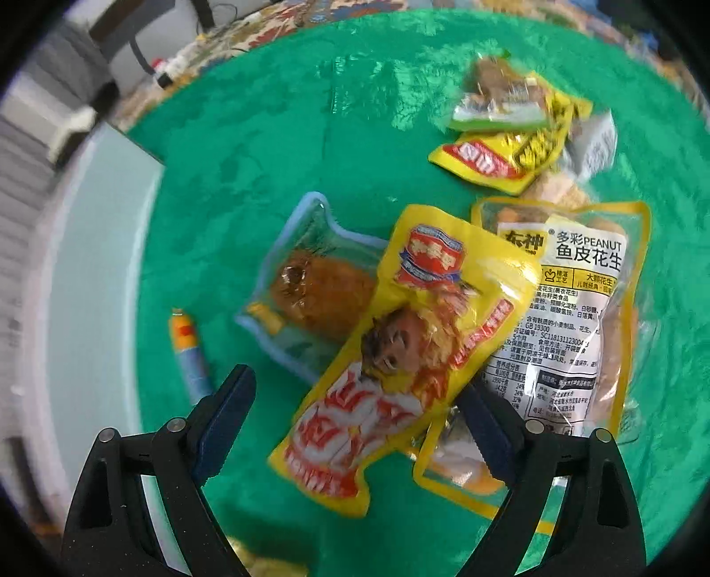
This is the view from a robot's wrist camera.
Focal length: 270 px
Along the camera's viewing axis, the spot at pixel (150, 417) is 13 cm out.
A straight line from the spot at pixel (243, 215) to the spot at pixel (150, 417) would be 15 cm long.
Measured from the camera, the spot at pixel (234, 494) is 11 cm away.
